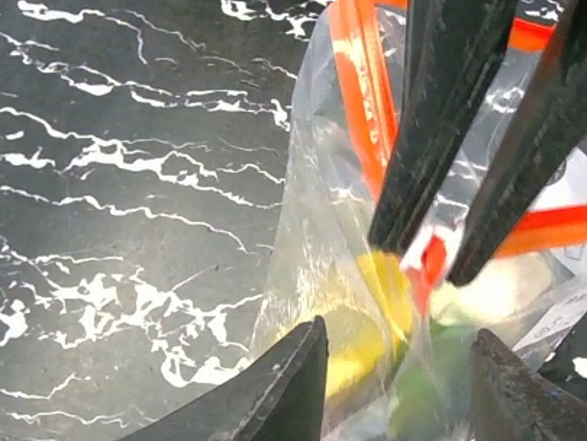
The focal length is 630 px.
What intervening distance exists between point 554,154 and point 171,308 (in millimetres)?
349

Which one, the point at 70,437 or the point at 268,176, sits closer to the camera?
the point at 70,437

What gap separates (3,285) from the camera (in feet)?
1.45

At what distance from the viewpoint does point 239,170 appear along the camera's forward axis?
1.509 ft

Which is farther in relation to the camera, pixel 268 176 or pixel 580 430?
pixel 268 176

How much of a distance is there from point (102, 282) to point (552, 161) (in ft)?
1.23

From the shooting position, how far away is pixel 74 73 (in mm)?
508

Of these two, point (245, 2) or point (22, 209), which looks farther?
point (245, 2)

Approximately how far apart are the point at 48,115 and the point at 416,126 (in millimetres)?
437

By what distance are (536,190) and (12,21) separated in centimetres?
51.8

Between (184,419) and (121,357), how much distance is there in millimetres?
336

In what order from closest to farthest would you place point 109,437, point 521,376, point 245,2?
1. point 521,376
2. point 109,437
3. point 245,2

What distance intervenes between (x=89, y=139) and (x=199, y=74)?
0.09 metres

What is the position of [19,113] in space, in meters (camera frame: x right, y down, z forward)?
(-0.193, -0.076, 0.496)

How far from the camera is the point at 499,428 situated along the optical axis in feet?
0.35

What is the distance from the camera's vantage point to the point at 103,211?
17.99 inches

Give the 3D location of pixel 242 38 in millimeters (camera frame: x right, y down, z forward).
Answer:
(-36, -140, 509)

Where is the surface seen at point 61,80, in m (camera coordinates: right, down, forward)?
(-0.167, -0.102, 0.506)

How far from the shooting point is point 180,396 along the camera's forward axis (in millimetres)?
397

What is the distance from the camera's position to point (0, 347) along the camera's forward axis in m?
0.42

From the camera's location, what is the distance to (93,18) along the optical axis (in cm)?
52.9

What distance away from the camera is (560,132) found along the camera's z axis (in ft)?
0.33

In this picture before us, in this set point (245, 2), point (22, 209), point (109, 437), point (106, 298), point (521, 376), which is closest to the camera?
point (521, 376)
